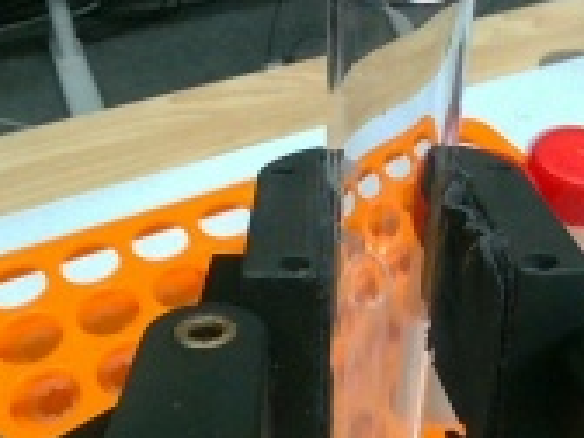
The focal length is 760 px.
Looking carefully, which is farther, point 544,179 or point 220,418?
point 544,179

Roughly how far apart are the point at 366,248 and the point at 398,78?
0.02m

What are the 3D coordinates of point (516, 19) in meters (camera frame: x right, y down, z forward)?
(0.152, -0.135, 0.500)

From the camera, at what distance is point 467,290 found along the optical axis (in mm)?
83

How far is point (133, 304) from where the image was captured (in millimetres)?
225

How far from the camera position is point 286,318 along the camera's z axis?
7.7cm

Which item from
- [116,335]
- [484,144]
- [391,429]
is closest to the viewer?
[391,429]

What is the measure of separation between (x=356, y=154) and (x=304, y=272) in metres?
0.01

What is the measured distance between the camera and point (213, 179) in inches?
13.67

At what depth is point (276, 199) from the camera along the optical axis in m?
0.09

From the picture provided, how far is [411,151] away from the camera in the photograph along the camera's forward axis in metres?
0.07

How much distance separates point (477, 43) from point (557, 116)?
12.0 cm

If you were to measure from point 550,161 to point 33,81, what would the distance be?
5.389 ft

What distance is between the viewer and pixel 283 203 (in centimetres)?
8.8

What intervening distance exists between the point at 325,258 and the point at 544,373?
0.03 meters

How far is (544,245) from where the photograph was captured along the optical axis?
0.08 m

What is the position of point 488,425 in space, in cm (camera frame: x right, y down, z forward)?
(2.1, 2.2, 8.0)

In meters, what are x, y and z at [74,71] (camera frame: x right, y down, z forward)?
(-0.458, -0.314, 1.594)

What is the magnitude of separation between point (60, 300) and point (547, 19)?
15.71 inches

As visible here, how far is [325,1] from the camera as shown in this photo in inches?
74.56

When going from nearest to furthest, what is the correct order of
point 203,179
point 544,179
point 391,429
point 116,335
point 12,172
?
point 391,429
point 544,179
point 116,335
point 203,179
point 12,172

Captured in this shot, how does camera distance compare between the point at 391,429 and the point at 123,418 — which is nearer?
the point at 123,418

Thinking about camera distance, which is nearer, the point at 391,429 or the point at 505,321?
the point at 505,321
